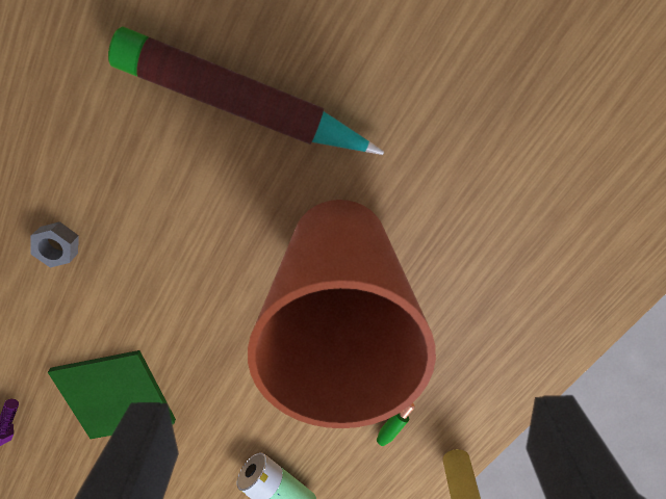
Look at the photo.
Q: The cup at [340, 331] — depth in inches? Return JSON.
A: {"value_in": 10.0}
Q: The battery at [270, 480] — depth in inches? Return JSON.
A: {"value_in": 13.2}
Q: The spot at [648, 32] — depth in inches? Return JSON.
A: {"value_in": 9.0}
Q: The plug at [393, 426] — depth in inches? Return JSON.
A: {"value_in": 12.9}
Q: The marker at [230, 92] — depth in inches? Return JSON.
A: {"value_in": 8.9}
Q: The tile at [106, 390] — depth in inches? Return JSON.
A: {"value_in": 12.7}
